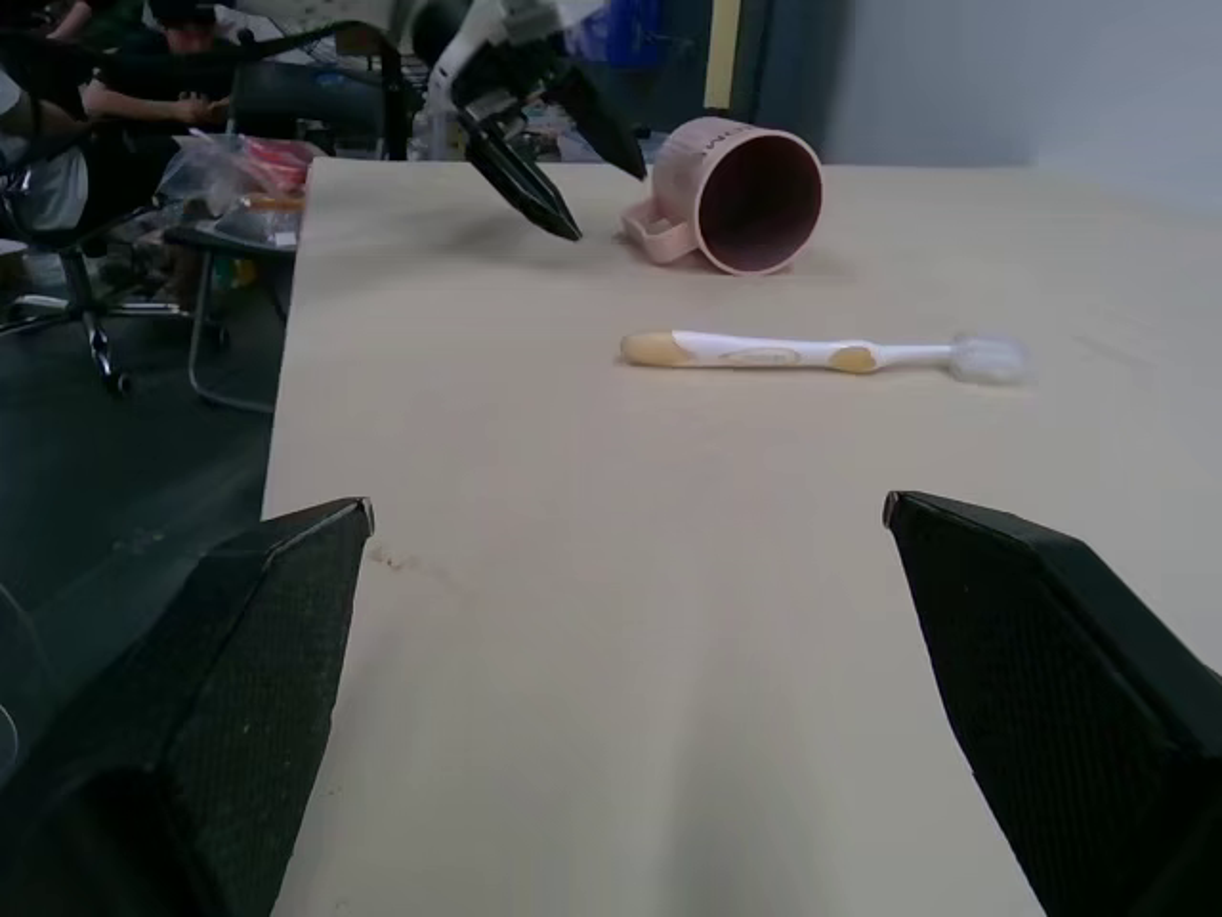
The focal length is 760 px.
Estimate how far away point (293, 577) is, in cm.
7.7
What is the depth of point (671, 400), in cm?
30.4
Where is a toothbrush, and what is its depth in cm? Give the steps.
Location: (802, 354)
Edge pixels: (621, 343), (1025, 363)
Size in pixels = √((1025 - 621)² + (363 - 343)²) = 404 px
Real size ≈ 18.0 cm
Depth = focal length × real size / size in pixels = 760 × 18.0 / 404 = 33.9 cm
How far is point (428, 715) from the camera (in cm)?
17.0
